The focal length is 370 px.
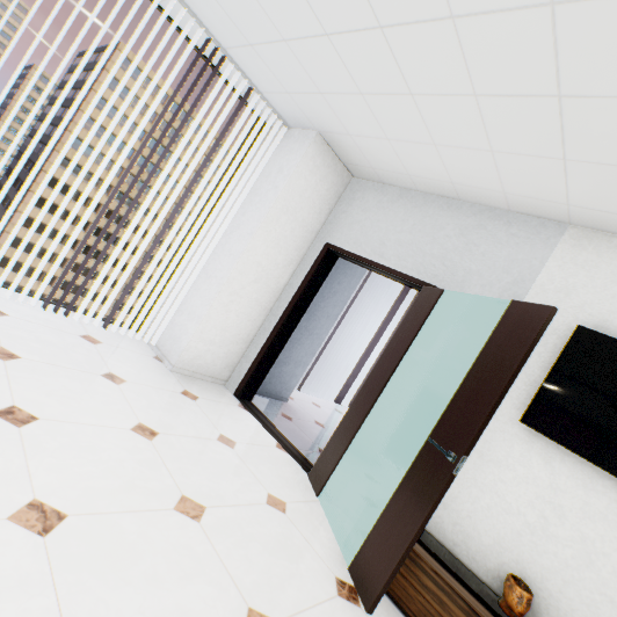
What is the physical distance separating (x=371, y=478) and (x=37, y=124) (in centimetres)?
9354

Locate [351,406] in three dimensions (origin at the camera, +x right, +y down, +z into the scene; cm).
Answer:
(41, 91, 335)

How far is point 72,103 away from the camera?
62.0 meters

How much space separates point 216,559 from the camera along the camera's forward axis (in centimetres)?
185

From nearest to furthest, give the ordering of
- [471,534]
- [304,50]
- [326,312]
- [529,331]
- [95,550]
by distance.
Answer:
[95,550], [529,331], [471,534], [304,50], [326,312]

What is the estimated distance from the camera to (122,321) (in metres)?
72.3

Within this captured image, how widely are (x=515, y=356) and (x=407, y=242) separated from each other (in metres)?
1.94

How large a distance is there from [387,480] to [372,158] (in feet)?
10.2

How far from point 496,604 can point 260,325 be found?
3.41 metres

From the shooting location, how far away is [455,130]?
2721mm

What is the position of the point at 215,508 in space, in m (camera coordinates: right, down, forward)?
(-0.56, 1.21, 2.23)

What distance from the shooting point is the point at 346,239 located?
14.1 feet

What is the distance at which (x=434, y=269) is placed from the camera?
347 cm

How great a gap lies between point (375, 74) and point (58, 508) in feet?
10.4

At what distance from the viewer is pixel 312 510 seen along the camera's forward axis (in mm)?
2824

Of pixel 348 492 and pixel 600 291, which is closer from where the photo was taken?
pixel 600 291

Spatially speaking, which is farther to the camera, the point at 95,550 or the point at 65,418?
the point at 65,418

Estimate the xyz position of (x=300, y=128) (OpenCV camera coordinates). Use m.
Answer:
(-0.06, -1.99, 4.24)

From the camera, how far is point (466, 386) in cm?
229

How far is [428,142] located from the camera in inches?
120

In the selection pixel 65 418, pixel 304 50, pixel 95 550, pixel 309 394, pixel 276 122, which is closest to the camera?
pixel 95 550

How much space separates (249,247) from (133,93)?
70033 mm

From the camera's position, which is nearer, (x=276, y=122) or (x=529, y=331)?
(x=529, y=331)
